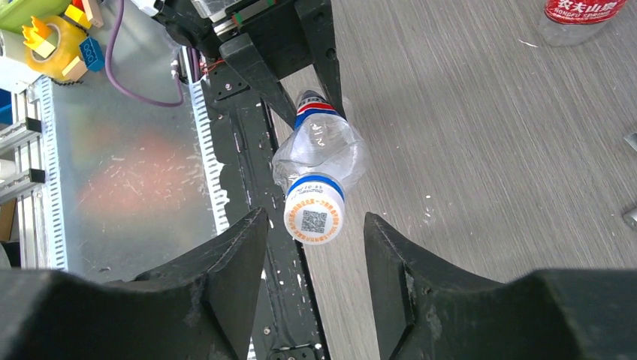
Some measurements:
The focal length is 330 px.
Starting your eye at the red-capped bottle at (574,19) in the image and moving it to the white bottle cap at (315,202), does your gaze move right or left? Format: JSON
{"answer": "left"}
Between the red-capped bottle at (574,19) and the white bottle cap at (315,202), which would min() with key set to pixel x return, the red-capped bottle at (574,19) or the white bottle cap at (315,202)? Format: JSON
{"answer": "the white bottle cap"}
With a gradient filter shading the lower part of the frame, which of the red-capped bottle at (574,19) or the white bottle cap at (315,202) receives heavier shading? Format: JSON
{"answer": "the white bottle cap"}
